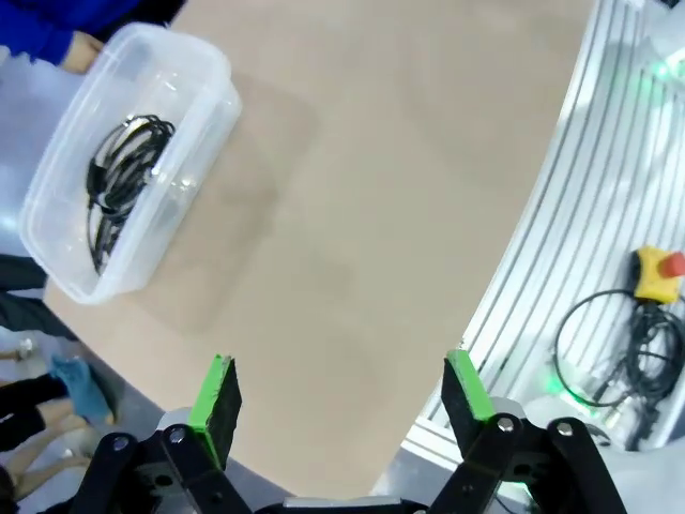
A straight line from the point at (384,455) to the yellow stop button at (653,273) would be nineteen inches long.
The yellow stop button at (653,273) has a depth from the camera of eighteen inches.
Comparing the point at (270,132) with the point at (511,311), the object at greater depth is the point at (511,311).
